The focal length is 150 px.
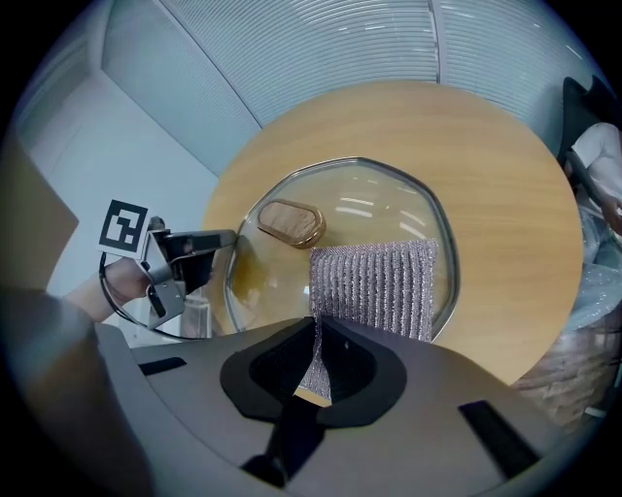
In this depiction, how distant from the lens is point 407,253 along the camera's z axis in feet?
0.31

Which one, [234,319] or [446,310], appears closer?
[446,310]

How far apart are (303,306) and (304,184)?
0.601ft

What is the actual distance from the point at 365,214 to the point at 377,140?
165mm

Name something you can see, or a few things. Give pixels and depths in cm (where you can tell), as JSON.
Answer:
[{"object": "silver mesh scrubbing cloth", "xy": [374, 285]}, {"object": "brown knob", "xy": [291, 221], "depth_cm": 11.1}]

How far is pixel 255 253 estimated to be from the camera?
0.21 meters

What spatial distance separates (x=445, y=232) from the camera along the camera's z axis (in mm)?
120

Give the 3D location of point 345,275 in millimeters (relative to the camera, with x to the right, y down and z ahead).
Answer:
(21, 19, 105)

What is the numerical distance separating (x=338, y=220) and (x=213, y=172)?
1.99m

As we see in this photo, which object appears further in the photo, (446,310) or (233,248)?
(233,248)

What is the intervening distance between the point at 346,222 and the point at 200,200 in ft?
6.63

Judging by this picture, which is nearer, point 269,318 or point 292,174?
point 269,318

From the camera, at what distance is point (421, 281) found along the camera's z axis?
0.290ft

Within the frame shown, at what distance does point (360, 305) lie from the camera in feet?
0.33

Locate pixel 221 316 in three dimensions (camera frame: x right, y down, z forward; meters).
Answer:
(-0.149, 0.107, 0.193)

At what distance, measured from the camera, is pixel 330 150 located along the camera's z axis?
245 millimetres

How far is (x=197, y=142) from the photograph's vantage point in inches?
38.60

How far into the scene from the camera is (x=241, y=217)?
267 millimetres
